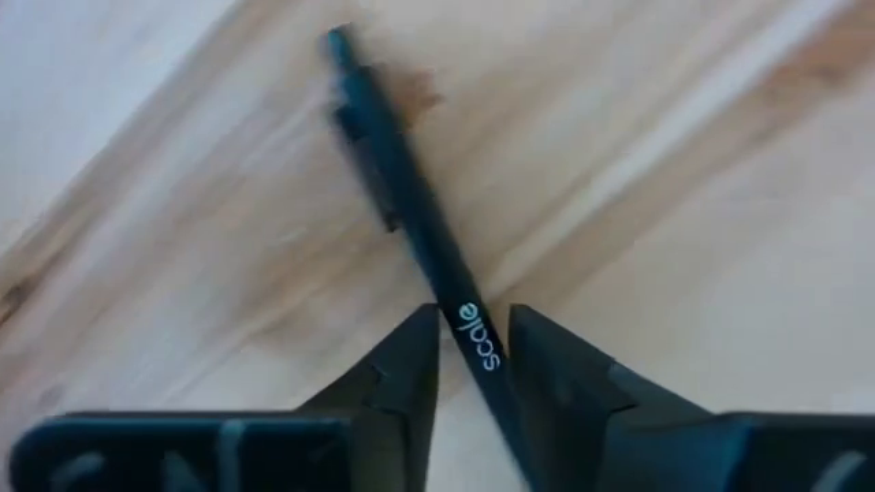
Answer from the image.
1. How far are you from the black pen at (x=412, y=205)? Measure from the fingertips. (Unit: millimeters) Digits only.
36
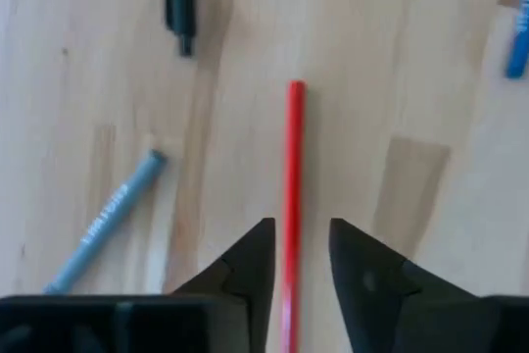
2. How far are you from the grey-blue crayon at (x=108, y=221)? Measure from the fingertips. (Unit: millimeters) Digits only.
88
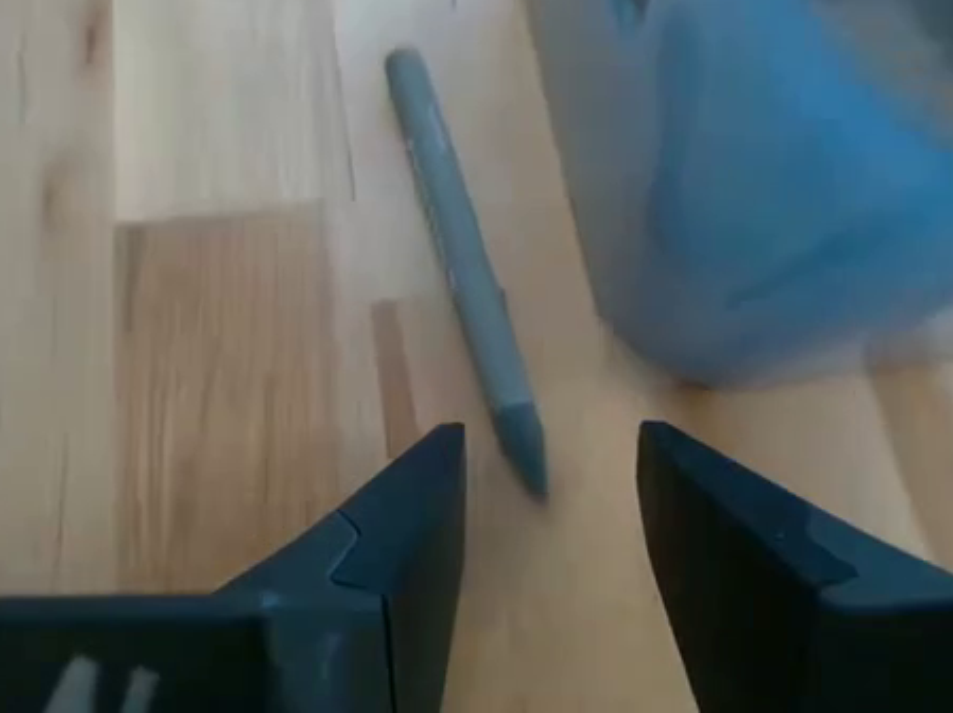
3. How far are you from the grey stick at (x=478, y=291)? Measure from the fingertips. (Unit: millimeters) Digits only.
35
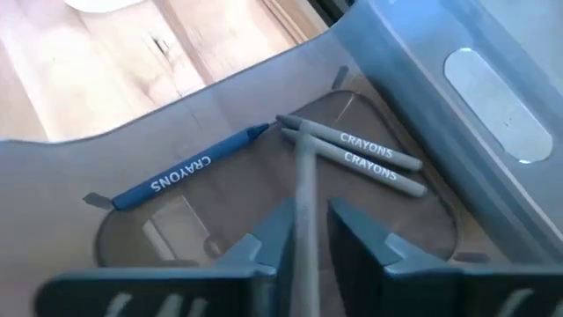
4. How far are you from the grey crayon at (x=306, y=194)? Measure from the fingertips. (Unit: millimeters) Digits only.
46
